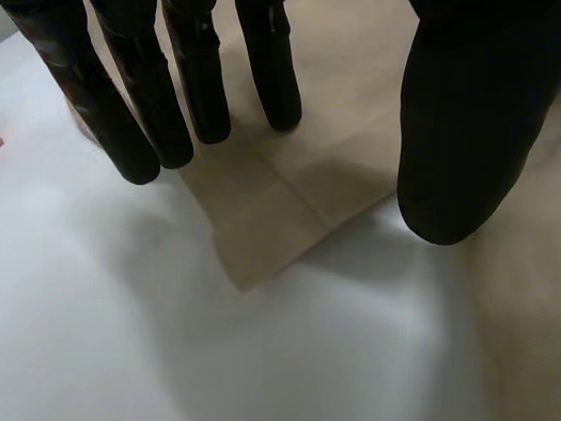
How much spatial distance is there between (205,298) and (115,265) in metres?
0.048

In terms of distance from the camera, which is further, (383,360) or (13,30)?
(13,30)

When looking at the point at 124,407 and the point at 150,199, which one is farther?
the point at 150,199

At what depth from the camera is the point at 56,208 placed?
208 mm

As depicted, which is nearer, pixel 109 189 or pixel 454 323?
pixel 454 323

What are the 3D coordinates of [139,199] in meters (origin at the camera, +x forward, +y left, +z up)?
(0.191, 0.065, 0.005)

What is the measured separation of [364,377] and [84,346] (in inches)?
3.81

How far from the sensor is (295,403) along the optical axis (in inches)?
4.43

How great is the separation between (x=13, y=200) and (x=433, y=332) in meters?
0.223

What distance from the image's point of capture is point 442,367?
11.1cm

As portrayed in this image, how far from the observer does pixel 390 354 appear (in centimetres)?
11.6

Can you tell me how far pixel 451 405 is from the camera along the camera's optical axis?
0.105 meters

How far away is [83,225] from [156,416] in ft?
0.341

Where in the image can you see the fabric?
[262, 234]

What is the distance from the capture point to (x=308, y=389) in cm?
11.4

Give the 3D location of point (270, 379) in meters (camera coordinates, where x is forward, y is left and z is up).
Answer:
(0.118, 0.003, -0.048)

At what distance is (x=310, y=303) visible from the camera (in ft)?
0.429

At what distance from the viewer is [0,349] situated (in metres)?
0.153
